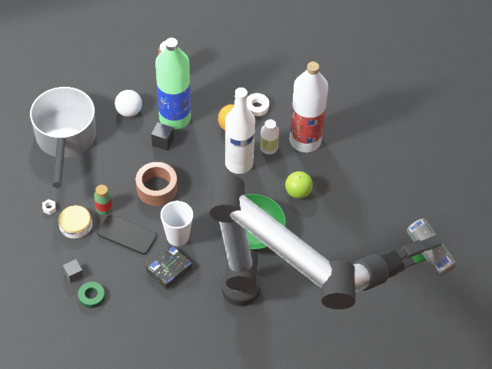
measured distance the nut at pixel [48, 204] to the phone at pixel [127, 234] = 0.8 feet
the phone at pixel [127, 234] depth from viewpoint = 10.0 feet
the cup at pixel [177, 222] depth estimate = 10.0 feet
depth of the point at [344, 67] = 11.1 feet
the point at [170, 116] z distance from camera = 10.5 feet
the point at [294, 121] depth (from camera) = 10.2 feet
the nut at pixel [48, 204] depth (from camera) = 10.1 feet
